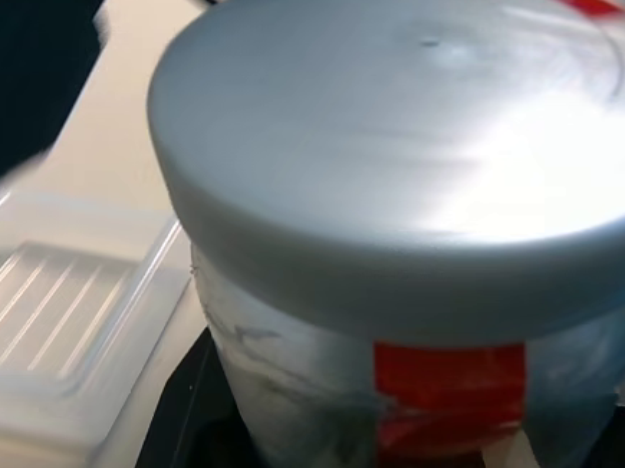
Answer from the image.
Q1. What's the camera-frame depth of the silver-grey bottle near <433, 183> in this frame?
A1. around 5.4 cm

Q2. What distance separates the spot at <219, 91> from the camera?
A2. around 6.4 cm

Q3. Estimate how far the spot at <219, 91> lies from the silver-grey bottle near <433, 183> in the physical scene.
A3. around 2.6 cm

